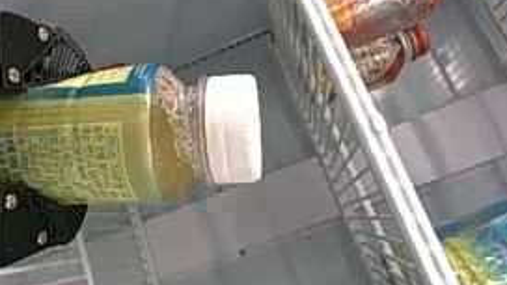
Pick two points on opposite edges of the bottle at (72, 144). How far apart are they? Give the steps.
Actual span ≈ 4.8 cm
Edges: (71, 78), (73, 203)
Apparent span = √((73 - 71)² + (203 - 78)²) = 125 px
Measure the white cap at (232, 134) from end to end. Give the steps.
Actual span ≈ 3.9 cm
Edges: (229, 75), (235, 181)
Apparent span = √((235 - 229)² + (181 - 75)²) = 106 px
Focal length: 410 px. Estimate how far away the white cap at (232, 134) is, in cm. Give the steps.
Distance = focal length × actual span / apparent span = 410 × 3.9 / 106 = 15.1 cm
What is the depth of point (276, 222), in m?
0.545
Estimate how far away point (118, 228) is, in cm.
58.5
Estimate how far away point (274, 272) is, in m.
0.546
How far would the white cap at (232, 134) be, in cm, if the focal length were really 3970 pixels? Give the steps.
Distance = focal length × actual span / apparent span = 3970 × 3.9 / 106 = 146.1 cm
